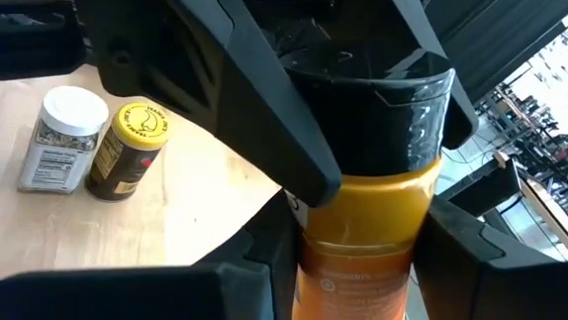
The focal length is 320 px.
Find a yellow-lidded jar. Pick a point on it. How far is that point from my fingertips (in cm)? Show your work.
Where the fingertips would meet: at (350, 198), depth ~ 10.9 cm
Yellow-lidded jar: at (137, 135), depth ~ 28.5 cm
Ahead = object depth - fingertip depth = 28.5 - 10.9 = 17.6 cm
Right of the fingertips ~ -17.3 cm
Down from the fingertips ~ -2.6 cm
Distance = sqrt(ahead**2 + right**2 + down**2) = sqrt(17.6**2 + (-17.3)**2 + (-2.6)**2) = 24.8 cm
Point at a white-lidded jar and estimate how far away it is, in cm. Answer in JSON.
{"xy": [73, 111], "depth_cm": 25.8}
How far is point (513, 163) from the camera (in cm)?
135.4
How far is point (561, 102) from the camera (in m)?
3.242
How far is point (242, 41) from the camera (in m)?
0.071
